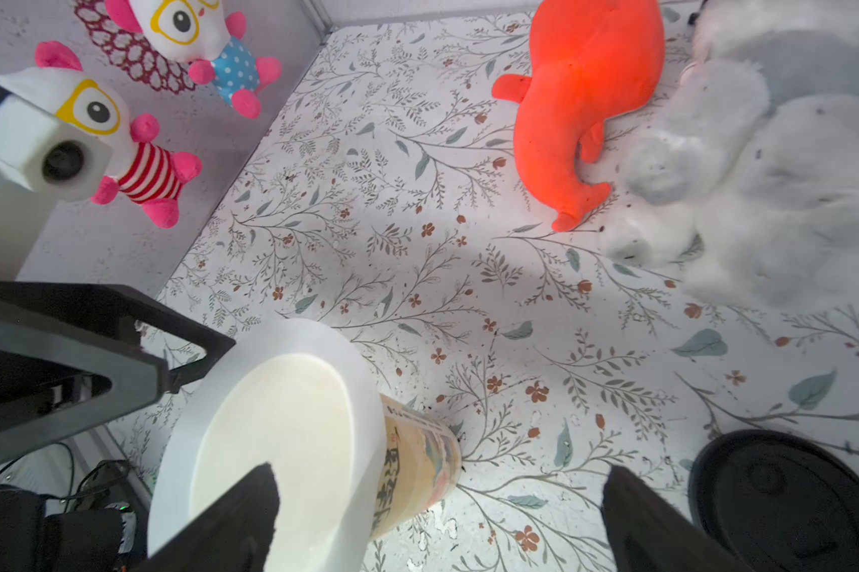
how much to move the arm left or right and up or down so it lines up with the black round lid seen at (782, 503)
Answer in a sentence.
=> To center the black round lid seen at (782, 503) on the tool axis, the gripper moves 204 mm right and 107 mm down.
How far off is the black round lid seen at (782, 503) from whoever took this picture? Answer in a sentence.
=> From the lens, the black round lid seen at (782, 503) is about 202 mm away.
